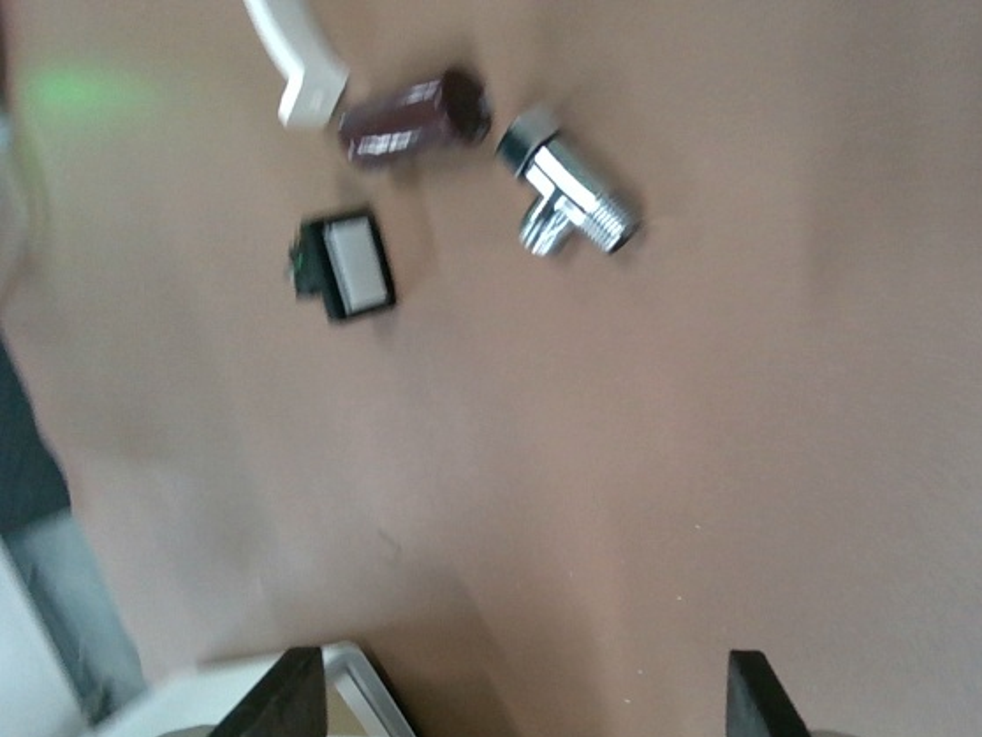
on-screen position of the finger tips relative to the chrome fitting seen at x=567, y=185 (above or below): below
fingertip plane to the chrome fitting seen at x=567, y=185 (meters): 0.095
